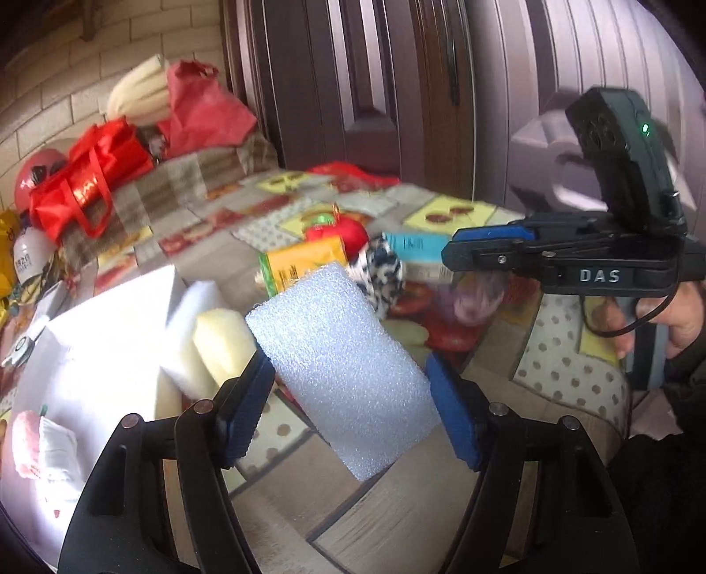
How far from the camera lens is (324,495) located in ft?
0.388

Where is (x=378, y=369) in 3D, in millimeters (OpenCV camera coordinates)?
(12, 33, 107)

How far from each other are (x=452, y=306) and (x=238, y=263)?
257 millimetres

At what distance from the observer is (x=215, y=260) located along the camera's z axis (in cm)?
34.1

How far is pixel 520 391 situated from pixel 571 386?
0.046 metres

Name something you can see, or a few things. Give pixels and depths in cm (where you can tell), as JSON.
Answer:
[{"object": "yellow packet", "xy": [305, 265]}, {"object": "purplish cloth", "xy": [477, 300]}, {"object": "cream pumpkin", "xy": [141, 88]}, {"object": "white foam block", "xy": [342, 362], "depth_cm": 10.6}, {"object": "white box", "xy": [110, 336]}, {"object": "dark door", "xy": [375, 88], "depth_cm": 64.7}]

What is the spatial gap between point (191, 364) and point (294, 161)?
33.87 inches

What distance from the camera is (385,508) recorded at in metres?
0.109

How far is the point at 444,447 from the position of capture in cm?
13.3

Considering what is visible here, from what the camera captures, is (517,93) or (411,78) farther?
(411,78)

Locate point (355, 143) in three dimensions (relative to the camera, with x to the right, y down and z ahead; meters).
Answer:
(0.022, -0.487, 0.816)

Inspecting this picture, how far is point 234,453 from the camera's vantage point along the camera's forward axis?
0.063m

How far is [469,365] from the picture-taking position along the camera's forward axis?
178 mm

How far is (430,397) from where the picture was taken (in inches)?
4.23

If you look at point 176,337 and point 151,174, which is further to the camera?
point 151,174

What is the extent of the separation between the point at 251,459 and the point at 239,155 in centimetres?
80.1

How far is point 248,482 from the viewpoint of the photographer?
123 mm

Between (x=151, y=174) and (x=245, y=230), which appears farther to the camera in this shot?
(x=151, y=174)
